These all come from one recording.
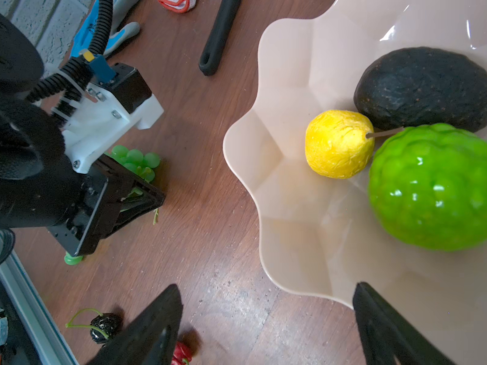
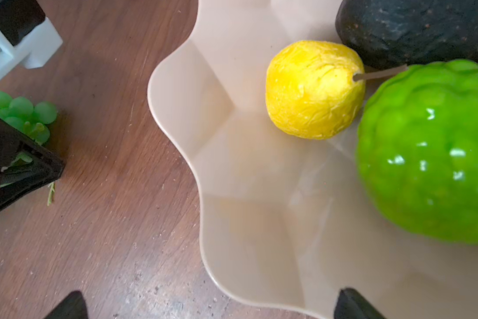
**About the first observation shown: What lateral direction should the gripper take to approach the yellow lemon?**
right

